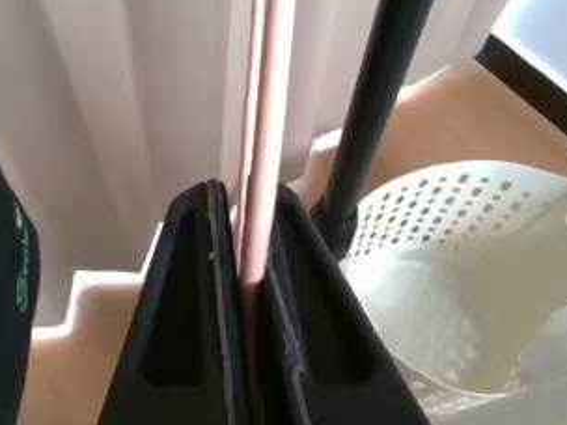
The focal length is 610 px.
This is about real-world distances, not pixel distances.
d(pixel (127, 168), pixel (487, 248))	71 cm
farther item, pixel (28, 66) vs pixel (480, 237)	pixel (480, 237)
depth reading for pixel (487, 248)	125 cm
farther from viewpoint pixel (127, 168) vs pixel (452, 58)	pixel (452, 58)
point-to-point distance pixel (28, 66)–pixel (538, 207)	86 cm
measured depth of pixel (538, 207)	113 cm
